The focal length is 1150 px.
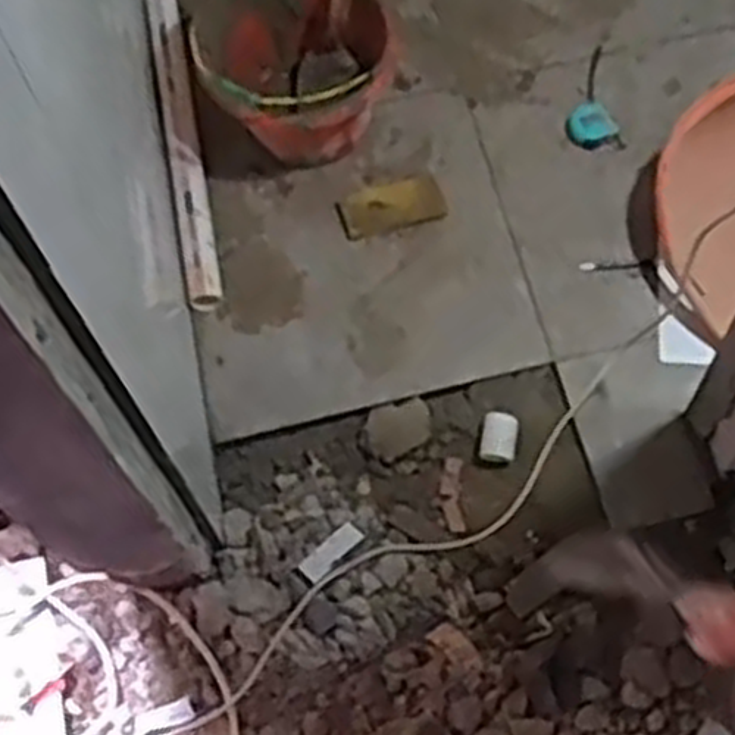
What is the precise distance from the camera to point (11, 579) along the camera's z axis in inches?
60.16

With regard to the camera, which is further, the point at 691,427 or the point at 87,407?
the point at 691,427

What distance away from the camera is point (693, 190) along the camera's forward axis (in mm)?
1643

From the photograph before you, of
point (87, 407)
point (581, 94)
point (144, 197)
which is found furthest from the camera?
point (581, 94)

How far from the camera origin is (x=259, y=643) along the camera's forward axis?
5.008ft

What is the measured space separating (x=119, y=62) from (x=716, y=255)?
94.8cm

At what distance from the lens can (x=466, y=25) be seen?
1933 millimetres

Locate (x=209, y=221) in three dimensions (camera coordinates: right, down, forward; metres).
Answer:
(-0.238, -0.220, 1.789)

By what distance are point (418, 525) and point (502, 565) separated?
0.430 ft

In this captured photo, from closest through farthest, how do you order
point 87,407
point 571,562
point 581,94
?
point 571,562, point 87,407, point 581,94

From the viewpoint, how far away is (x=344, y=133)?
6.145ft

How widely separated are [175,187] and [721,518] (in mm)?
949

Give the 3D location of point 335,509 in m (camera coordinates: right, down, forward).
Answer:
(-0.044, 0.203, 1.635)

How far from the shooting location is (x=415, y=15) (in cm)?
192.4

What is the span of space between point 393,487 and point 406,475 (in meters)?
0.025

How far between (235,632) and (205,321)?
1.568 ft

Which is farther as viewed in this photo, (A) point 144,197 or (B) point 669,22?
(B) point 669,22

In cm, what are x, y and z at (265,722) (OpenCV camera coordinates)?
(-13.2, 46.2, 147.8)

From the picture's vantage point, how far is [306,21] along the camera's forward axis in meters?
1.826

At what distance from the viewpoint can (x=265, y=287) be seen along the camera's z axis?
5.789 feet

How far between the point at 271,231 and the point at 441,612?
2.094 feet

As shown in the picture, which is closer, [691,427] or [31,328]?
[31,328]

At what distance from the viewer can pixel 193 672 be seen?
1.505m
